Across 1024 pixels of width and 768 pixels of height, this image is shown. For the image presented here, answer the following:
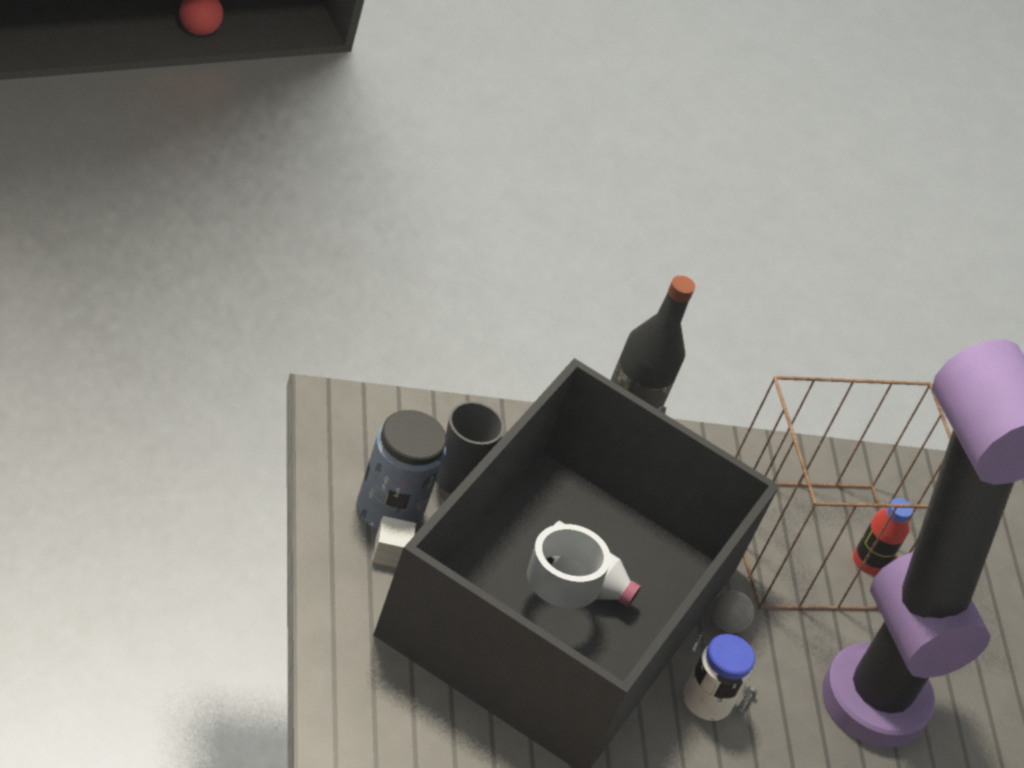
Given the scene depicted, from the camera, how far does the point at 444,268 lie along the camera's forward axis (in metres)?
4.176

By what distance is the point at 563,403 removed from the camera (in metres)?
2.959

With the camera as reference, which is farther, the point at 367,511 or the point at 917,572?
the point at 367,511

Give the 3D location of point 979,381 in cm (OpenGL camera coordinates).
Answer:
(48.5, 0.3, -243.2)

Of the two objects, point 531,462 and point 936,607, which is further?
point 531,462

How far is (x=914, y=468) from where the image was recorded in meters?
3.182

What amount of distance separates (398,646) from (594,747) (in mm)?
264

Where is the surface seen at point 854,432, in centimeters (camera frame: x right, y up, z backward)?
(60.7, -8.6, -415.5)

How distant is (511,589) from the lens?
2.864m

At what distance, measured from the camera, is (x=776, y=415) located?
13.566 ft

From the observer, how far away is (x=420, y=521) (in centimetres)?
288.9

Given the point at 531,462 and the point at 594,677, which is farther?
the point at 531,462

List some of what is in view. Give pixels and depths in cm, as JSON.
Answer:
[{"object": "block", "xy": [392, 540], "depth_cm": 281.9}, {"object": "bottle", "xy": [886, 540], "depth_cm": 298.1}]

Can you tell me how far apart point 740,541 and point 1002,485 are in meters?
0.401

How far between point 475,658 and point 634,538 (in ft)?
1.176

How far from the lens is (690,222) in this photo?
4.425m

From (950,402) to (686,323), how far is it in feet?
5.878

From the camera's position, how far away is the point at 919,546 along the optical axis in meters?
2.645
